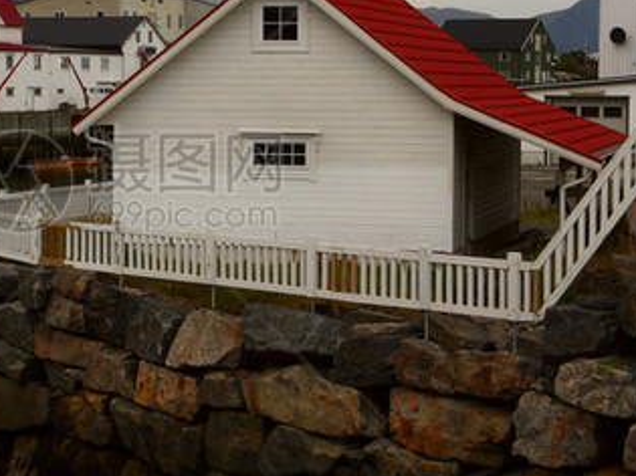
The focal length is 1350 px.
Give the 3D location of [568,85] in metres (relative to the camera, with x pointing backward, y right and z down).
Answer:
(-48.23, 8.56, -5.30)

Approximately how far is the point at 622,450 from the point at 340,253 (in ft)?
14.1

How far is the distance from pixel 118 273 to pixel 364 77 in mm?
4869

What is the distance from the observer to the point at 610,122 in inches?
1980

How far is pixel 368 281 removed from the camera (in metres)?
17.2

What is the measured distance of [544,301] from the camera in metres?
16.1

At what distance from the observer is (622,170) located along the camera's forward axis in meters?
16.2

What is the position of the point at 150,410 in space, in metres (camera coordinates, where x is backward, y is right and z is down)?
(-18.14, -2.25, 2.33)

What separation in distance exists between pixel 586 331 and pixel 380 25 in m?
7.80

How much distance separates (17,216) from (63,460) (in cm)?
425

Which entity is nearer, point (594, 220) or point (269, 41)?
point (594, 220)

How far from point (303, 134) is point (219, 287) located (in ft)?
11.0

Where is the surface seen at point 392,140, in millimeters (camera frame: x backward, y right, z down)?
(-20836, 1114, -1494)

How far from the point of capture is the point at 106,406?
1886cm

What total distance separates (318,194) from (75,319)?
4.39 meters

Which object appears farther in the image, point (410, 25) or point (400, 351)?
point (410, 25)

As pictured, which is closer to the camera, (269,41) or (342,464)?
(342,464)

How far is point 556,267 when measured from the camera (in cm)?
1615

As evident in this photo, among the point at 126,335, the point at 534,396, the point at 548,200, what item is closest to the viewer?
the point at 534,396

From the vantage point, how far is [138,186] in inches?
878

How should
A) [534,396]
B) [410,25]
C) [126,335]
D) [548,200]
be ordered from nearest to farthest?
[534,396]
[126,335]
[410,25]
[548,200]

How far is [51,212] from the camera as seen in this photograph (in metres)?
22.4

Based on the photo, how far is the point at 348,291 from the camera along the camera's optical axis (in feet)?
56.9
